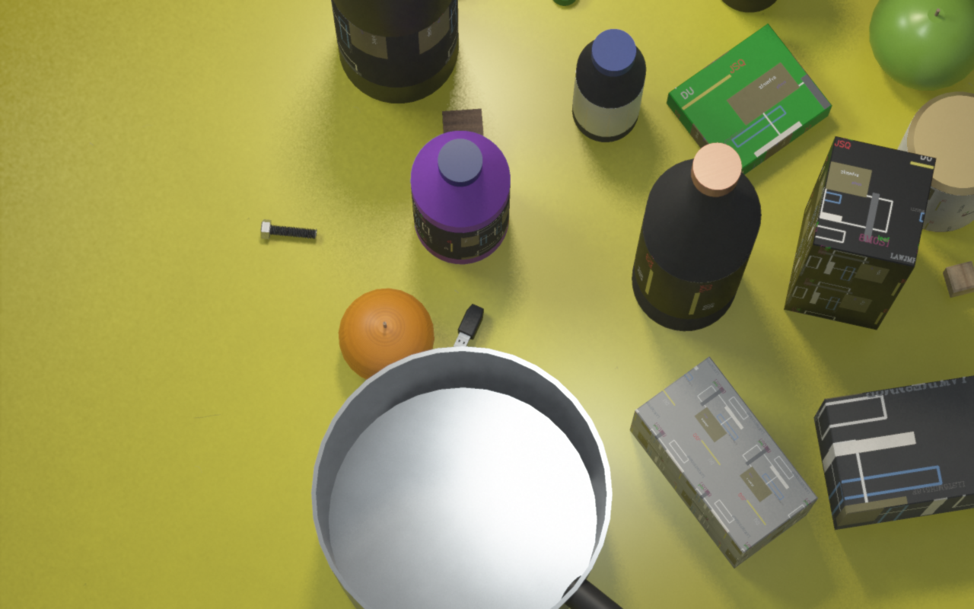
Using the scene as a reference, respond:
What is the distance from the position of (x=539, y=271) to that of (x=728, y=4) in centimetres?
24.2

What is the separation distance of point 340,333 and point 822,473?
35.4 centimetres

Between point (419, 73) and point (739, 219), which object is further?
point (419, 73)

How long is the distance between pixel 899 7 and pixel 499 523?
0.46 m

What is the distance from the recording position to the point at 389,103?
2170 millimetres

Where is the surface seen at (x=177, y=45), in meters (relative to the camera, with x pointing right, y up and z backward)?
(-0.226, 0.189, -2.180)

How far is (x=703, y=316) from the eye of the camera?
2.09m

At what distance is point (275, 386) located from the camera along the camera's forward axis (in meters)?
2.12

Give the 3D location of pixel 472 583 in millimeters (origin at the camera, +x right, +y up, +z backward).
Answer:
(-10, -195, -2088)

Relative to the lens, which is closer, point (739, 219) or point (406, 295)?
point (739, 219)

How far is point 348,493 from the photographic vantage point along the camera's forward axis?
210.2 cm

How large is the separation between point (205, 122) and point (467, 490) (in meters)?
0.33

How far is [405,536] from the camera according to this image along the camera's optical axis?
2.10m

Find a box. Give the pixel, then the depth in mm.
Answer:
[860, 233], 1952 mm

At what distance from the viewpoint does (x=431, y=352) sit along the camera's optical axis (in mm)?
2011

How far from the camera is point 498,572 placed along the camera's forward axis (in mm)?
2089

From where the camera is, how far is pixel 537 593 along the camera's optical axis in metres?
2.09
